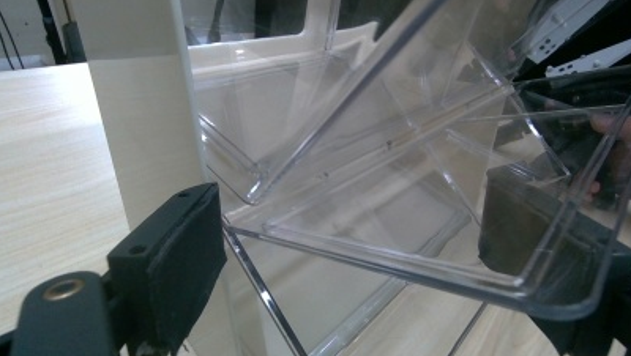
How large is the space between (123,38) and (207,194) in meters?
0.055

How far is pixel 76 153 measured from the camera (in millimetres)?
302

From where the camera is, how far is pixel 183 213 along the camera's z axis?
0.077 meters

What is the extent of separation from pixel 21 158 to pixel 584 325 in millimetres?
373

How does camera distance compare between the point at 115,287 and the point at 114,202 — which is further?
the point at 114,202

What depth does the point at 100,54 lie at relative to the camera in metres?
0.126

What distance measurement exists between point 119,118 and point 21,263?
149mm

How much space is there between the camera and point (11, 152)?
0.948 ft

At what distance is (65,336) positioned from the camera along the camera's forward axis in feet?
0.165

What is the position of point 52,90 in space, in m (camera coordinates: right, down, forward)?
(-0.284, -0.095, 0.371)

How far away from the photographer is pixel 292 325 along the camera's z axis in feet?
0.711

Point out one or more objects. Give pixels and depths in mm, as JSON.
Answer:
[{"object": "cream side post", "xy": [141, 109], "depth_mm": 114}]

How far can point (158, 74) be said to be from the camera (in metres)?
0.094

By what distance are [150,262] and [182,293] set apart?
0.013m

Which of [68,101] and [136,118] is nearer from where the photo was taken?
[136,118]

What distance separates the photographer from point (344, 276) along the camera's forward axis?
0.252m

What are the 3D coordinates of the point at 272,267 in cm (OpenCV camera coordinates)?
(-3.1, 6.4, 24.7)

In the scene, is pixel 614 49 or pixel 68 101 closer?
pixel 614 49
